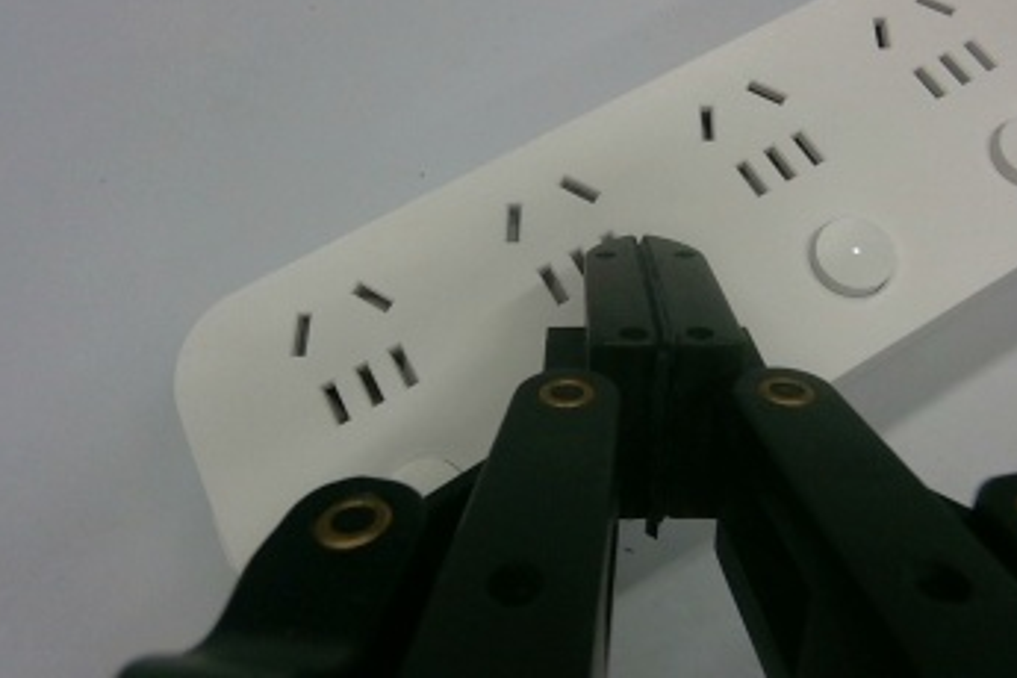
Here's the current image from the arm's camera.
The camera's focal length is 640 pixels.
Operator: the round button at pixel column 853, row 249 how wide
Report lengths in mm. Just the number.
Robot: 15
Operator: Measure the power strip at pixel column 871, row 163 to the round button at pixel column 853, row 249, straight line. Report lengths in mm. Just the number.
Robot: 19
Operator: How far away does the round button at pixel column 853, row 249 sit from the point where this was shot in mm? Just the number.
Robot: 113
